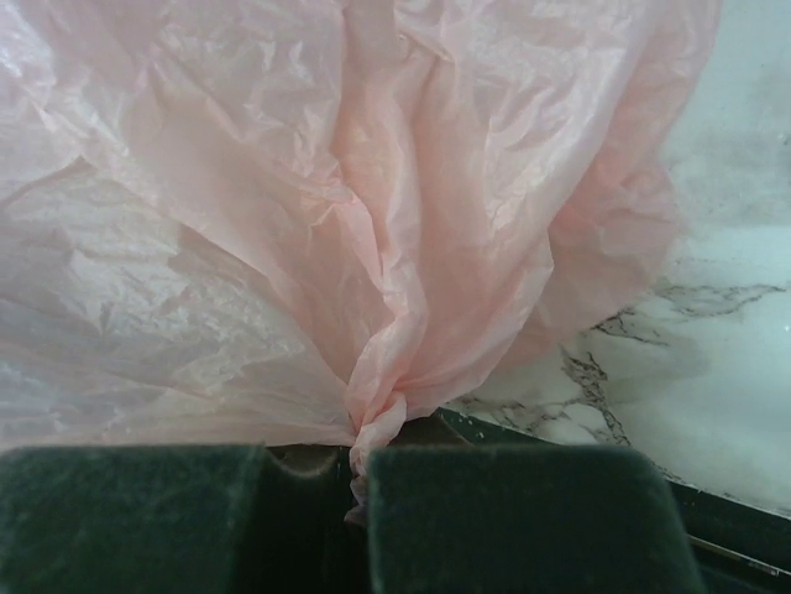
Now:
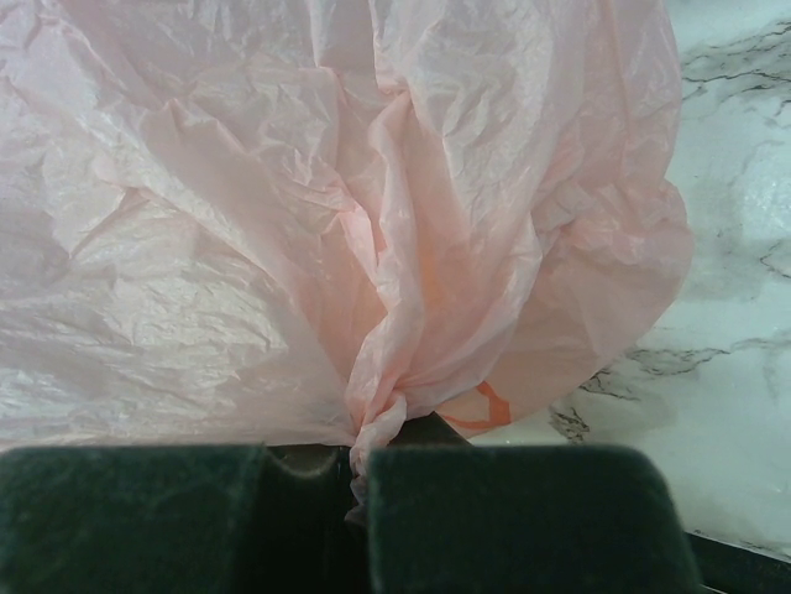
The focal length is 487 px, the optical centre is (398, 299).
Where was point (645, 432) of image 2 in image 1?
[672, 383]
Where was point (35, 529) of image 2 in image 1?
on the gripper
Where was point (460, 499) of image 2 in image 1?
on the gripper
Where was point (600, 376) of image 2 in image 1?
[622, 317]
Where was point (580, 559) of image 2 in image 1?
on the gripper
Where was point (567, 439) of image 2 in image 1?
[581, 388]
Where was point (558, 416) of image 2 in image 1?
[571, 361]
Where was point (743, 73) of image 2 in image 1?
out of view
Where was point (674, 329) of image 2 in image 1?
[716, 262]
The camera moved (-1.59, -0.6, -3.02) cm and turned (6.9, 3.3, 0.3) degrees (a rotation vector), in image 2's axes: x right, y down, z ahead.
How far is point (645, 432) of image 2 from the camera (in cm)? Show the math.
Same point in image 1: (672, 383)
Lens distortion: small
With the camera's turn undone = (672, 383) rotated by (-6.9, -3.3, -0.3) degrees = (644, 440)
Disparity in y = 440 − 432 = 8 px, too small to triangulate
Depth by eye ≈ 21.9 cm
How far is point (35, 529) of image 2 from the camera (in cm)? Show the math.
Same point in image 1: it moves with the camera, so can't triangulate
Depth by eye ≈ 3.0 cm
